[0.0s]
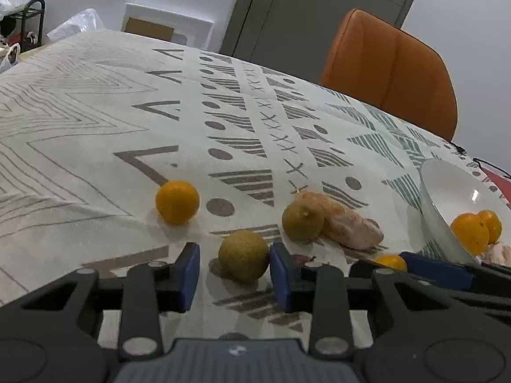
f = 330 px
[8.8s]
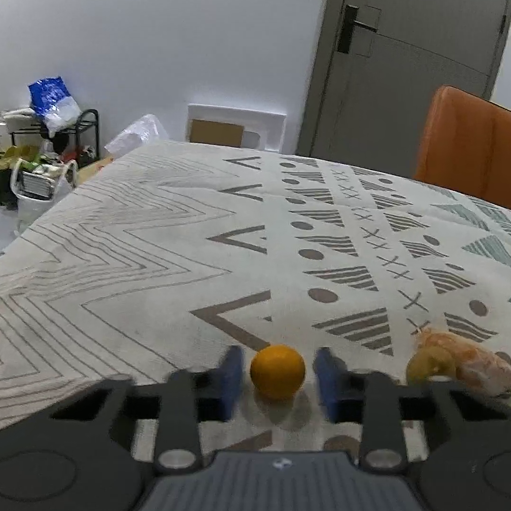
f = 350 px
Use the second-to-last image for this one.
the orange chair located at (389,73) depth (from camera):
77 centimetres
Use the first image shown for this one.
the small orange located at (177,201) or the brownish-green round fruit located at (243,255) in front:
the brownish-green round fruit
